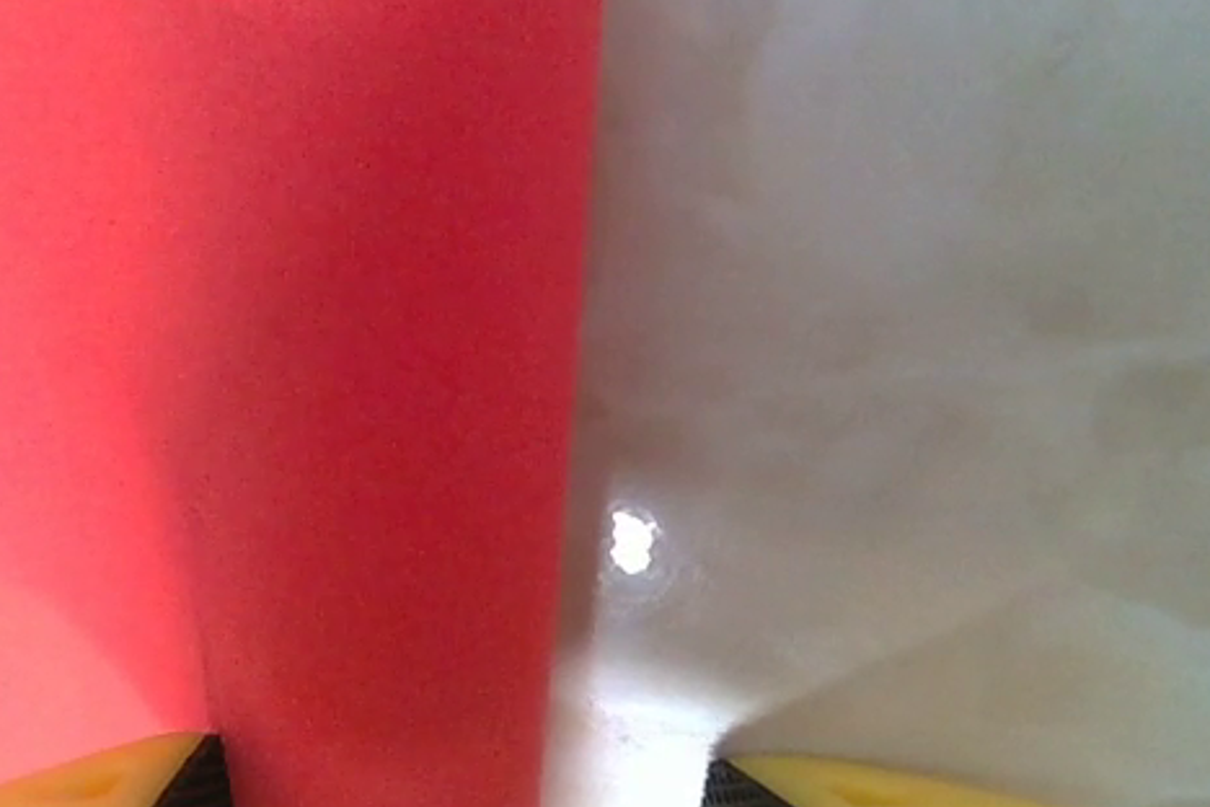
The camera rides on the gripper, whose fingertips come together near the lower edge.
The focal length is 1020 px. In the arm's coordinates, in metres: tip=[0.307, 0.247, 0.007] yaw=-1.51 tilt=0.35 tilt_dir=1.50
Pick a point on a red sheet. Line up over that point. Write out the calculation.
Red sheet: pixel (130, 115)
Where the gripper would land: (488, 774)
Error right in the picture ~ -0.029 m
Error up in the picture ~ 0.059 m
Picture right, in the arm's axes = (cos(yaw), sin(yaw)) = (cos(-1.51), sin(-1.51)) = (0.061, -0.998)
Picture up, in the arm's axes = (-sin(yaw), cos(yaw)) = (0.998, 0.061)
Move = error right * picture right + error up * picture up = -0.029 * (0.061, -0.998) + 0.059 * (0.998, 0.061) = (0.057, 0.033) m
New position = tip + move = (0.307, 0.247) + (0.057, 0.033) = (0.364, 0.280) m
Distance to move = sqrt(0.057**2 + 0.033**2) = 0.066 m
Lined up to begin with (within 0.02 m)? 0.066 >= 0.02, so no
